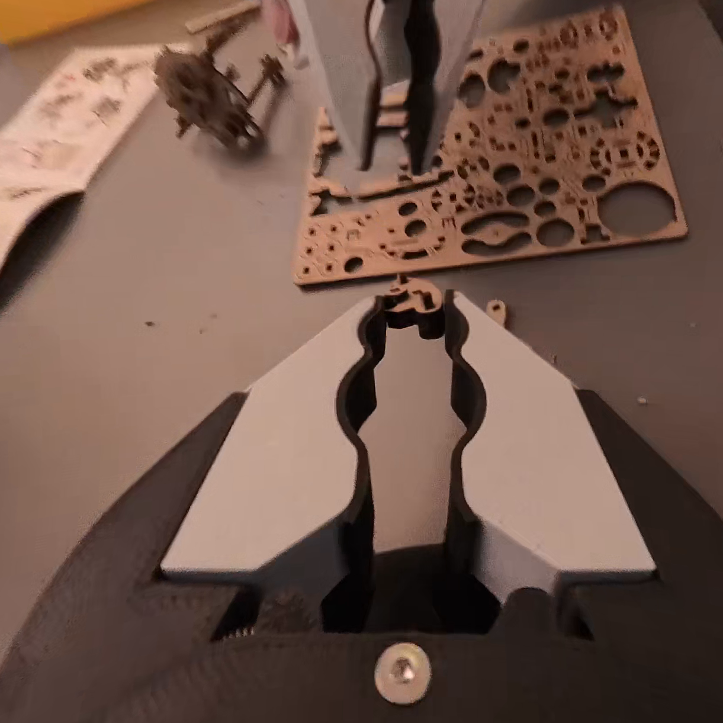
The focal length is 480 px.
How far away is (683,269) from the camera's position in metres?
0.178

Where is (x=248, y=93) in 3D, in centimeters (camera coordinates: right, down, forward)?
(-7.5, -18.9, 34.0)

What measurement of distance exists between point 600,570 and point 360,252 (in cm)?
19.6

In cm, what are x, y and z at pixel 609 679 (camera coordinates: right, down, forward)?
(2.6, 3.3, 4.8)

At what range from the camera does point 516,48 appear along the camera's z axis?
0.266 meters

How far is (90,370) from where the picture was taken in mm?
272

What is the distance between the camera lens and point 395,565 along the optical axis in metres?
0.160

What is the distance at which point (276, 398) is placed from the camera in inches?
3.81

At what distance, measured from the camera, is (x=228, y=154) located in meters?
0.316

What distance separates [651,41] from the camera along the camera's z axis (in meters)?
0.234

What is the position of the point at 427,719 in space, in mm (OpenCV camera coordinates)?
(7, 35, 48)

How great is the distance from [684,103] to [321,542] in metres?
0.264

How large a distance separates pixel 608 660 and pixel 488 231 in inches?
7.67

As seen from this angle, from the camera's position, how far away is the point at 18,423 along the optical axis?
0.274 m

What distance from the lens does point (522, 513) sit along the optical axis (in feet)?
0.228
